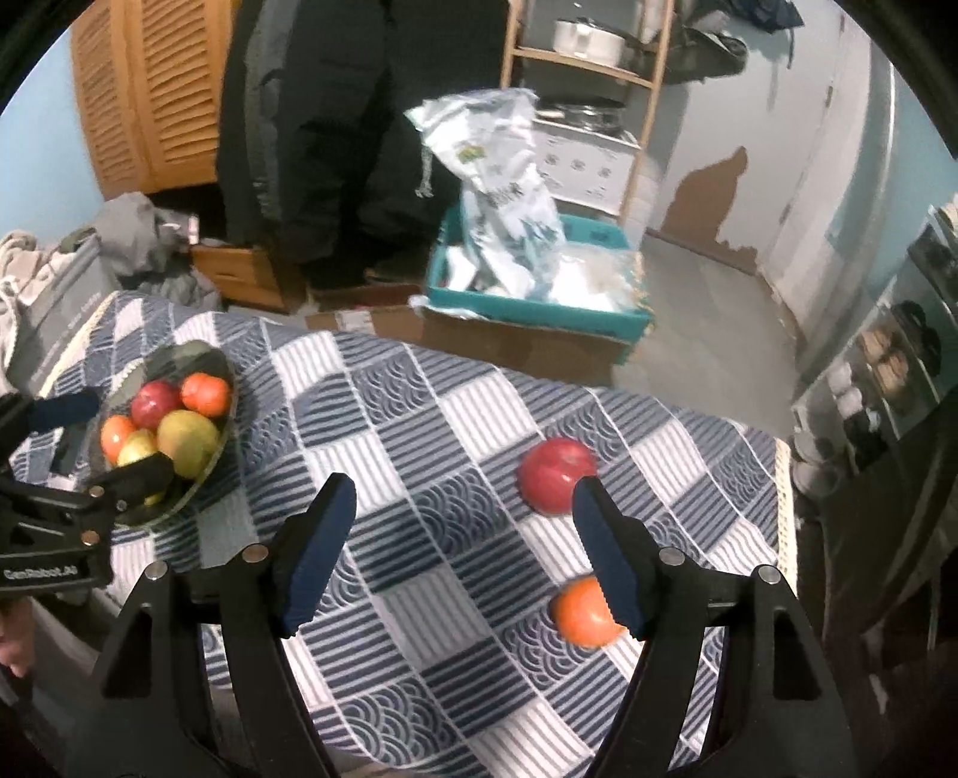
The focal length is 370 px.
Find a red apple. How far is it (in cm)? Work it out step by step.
Pixel: (550, 471)
Endpoints: (532, 507), (577, 441)
Span in the image = sqrt((577 - 532)**2 + (507 - 441)**2) = 80 px
True span ~ 6.9 cm
Depth = focal length * true span / span in the image = 370 * 6.9 / 80 = 31.9 cm
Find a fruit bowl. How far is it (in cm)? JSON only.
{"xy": [171, 363], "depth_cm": 38.9}
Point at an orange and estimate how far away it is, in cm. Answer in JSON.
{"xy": [584, 619], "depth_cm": 22.9}
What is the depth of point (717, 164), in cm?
104.2
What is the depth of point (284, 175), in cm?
47.8
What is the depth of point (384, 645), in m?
0.241
